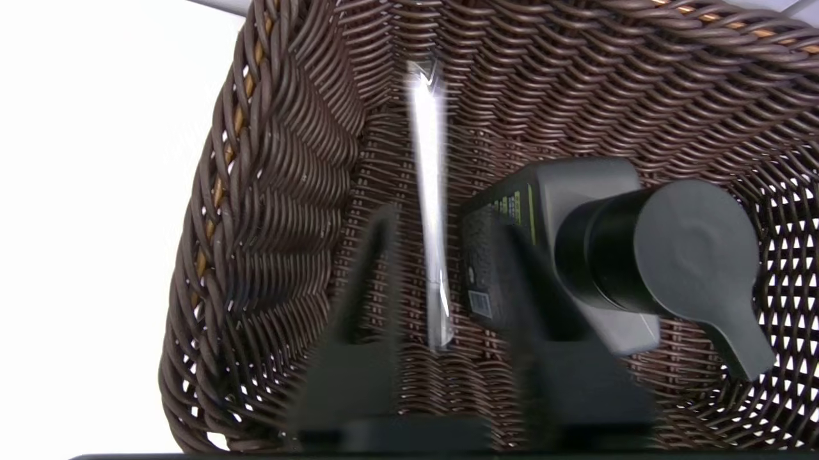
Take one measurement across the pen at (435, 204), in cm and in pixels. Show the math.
Real size ~ 14.7 cm
Opposite edges: (423, 61), (448, 343)
Size in the image = sqrt((448 - 423)**2 + (343 - 61)**2) = 283 px
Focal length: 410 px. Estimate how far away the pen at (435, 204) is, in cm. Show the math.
Depth = focal length * real size / size in the image = 410 * 14.7 / 283 = 21.3 cm
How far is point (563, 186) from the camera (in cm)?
12.6
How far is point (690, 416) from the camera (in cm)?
21.9
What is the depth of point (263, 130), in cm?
13.8
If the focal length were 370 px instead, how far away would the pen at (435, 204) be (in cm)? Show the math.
Depth = focal length * real size / size in the image = 370 * 14.7 / 283 = 19.2 cm
